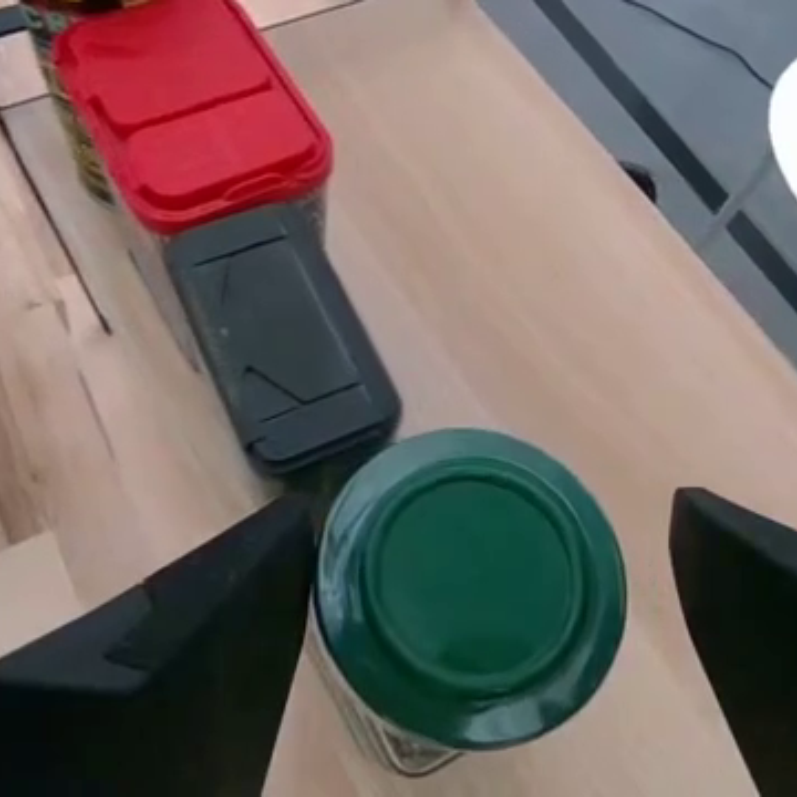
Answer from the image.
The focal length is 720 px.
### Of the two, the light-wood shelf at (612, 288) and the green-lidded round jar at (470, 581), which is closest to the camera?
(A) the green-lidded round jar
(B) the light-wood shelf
A

